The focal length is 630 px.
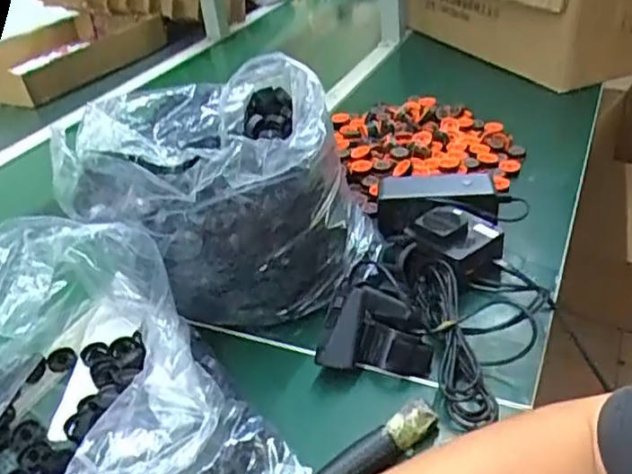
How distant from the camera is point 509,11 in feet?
3.16

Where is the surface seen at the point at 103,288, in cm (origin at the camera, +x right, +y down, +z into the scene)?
(-17.7, 4.3, 52.7)

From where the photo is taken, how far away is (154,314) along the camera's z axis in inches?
21.04

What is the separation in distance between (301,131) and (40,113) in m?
0.82

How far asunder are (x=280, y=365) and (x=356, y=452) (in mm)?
134

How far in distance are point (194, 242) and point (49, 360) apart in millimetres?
208

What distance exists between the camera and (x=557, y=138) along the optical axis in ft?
3.51

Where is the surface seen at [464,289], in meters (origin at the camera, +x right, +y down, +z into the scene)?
(0.146, 0.052, 0.620)

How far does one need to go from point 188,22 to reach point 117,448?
1.22 meters

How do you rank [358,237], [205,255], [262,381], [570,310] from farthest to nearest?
[570,310] → [358,237] → [262,381] → [205,255]

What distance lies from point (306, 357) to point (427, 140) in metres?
0.37

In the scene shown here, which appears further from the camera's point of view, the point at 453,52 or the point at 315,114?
the point at 453,52

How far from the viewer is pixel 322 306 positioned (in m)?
0.59

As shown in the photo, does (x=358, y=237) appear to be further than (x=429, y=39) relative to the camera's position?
No

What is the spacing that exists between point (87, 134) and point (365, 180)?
0.34 metres

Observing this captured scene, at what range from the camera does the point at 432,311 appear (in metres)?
0.57

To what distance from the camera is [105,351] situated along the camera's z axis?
1.938ft

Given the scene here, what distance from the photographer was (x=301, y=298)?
1.887 feet

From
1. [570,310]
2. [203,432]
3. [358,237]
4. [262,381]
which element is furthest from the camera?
[570,310]

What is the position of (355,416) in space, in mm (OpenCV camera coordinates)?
(33, 154, 539)

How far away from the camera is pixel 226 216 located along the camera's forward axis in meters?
0.51

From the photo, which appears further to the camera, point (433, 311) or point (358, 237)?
point (358, 237)

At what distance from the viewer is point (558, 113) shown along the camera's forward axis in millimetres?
1012
